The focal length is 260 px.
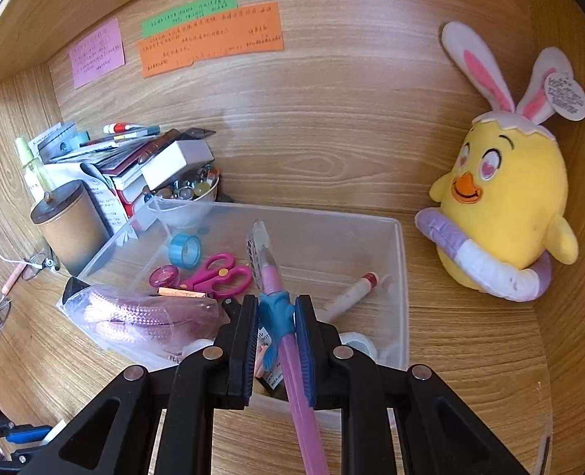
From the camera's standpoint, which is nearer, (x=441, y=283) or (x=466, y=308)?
(x=466, y=308)

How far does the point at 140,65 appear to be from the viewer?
260 millimetres

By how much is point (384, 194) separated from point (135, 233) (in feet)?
1.010

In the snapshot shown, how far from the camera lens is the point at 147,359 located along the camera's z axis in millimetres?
121

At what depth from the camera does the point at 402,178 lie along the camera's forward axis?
0.309 meters

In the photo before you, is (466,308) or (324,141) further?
(324,141)

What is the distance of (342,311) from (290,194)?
0.660 ft

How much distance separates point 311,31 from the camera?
8.49 inches

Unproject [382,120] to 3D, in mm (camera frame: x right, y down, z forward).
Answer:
(108, -137, 268)

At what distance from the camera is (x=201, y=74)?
0.881 ft

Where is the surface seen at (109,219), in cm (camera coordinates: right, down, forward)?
(-27.0, -2.8, 31.1)

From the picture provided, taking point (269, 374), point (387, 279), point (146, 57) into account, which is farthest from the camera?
point (146, 57)

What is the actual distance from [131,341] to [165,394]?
0.074 m

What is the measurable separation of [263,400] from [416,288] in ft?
0.643

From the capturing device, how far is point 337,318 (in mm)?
220

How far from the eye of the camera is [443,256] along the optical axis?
22.4 centimetres

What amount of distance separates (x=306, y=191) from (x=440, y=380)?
310 millimetres

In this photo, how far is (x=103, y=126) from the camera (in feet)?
1.097

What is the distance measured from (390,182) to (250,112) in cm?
20.2

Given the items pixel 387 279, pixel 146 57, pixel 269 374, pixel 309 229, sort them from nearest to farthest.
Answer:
pixel 269 374
pixel 387 279
pixel 309 229
pixel 146 57

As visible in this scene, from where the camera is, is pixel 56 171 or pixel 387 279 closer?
pixel 387 279

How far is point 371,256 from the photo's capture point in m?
0.233

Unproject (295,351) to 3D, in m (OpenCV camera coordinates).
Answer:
(0.002, 0.050, 0.106)
